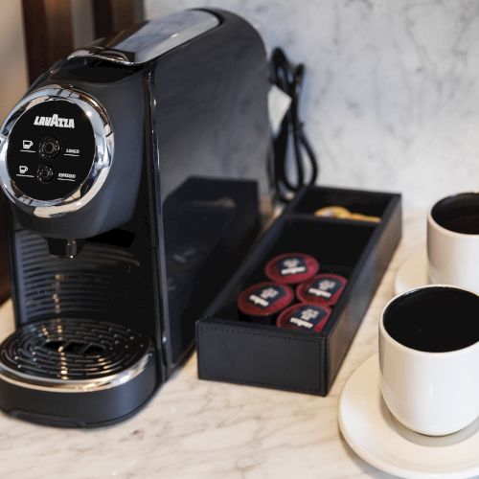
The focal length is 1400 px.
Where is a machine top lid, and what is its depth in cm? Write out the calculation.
Position in the image: (150, 38)
Endpoints: (68, 57), (217, 19)
Size in the image = √((217 - 68)² + (57 - 19)²) = 154 px
Actual size ≈ 12.0 cm
Depth = focal length × actual size / size in the image = 1400 × 12.0 / 154 = 109.1 cm
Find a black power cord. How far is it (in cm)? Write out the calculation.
Position in the image: (289, 132)
Endpoints: (280, 48), (293, 195)
Size in the image = √((293 - 280)² + (195 - 48)²) = 148 px
Actual size ≈ 14.4 cm
Depth = focal length × actual size / size in the image = 1400 × 14.4 / 148 = 136.2 cm
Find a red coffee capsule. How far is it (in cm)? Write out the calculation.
Position in the image: (263, 301)
Endpoints: (239, 309), (293, 292)
Size in the image = √((293 - 239)² + (309 - 292)²) = 57 px
Actual size ≈ 4.7 cm
Depth = focal length × actual size / size in the image = 1400 × 4.7 / 57 = 115.4 cm
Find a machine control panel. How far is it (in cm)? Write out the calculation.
Position in the image: (51, 149)
Endpoints: (34, 198), (67, 100)
Size in the image = √((67 - 34)² + (198 - 100)²) = 103 px
Actual size ≈ 7.5 cm
Depth = focal length × actual size / size in the image = 1400 × 7.5 / 103 = 101.9 cm
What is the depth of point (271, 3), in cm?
131.8
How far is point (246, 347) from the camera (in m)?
1.08
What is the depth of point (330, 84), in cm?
133.7
